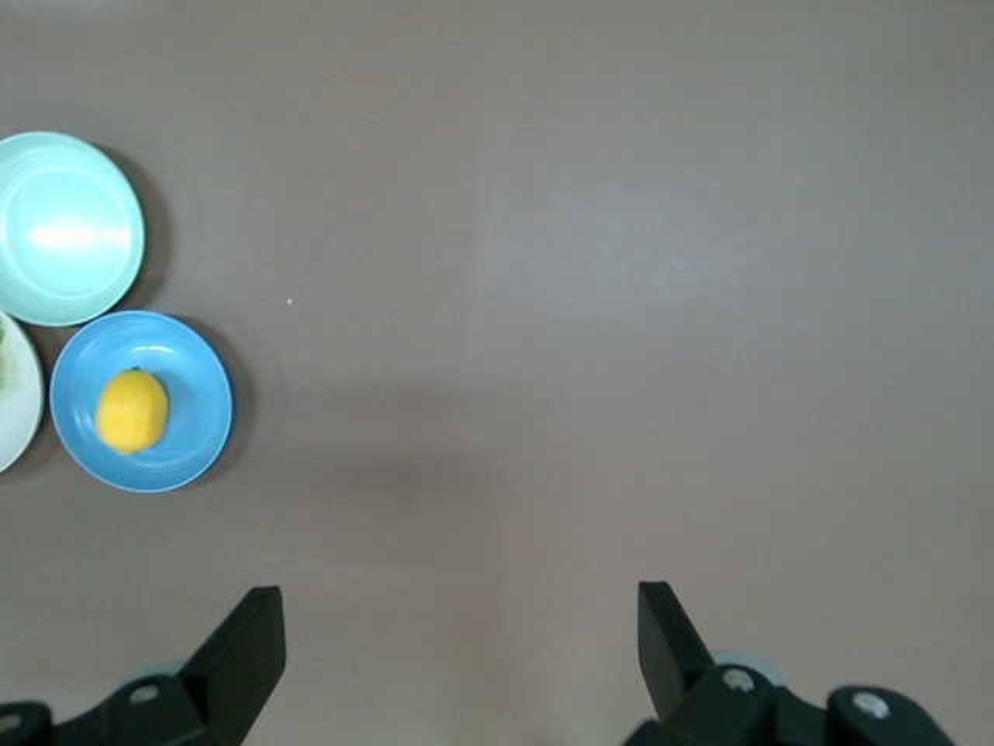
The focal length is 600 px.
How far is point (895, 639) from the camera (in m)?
0.68
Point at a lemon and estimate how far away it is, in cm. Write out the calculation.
Location: (132, 404)
Opposite edges: (132, 370), (132, 453)
Apparent span = 453 - 370 = 83 px
True span ≈ 8.5 cm
Depth = focal length · true span / apparent span = 600 · 8.5 / 83 = 61.4 cm
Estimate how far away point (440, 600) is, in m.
0.69
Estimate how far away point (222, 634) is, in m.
0.12
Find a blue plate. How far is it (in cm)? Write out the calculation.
Location: (146, 341)
Opposite edges: (50, 401), (232, 401)
Apparent span = 232 - 50 = 182 px
True span ≈ 19.7 cm
Depth = focal length · true span / apparent span = 600 · 19.7 / 182 = 64.9 cm
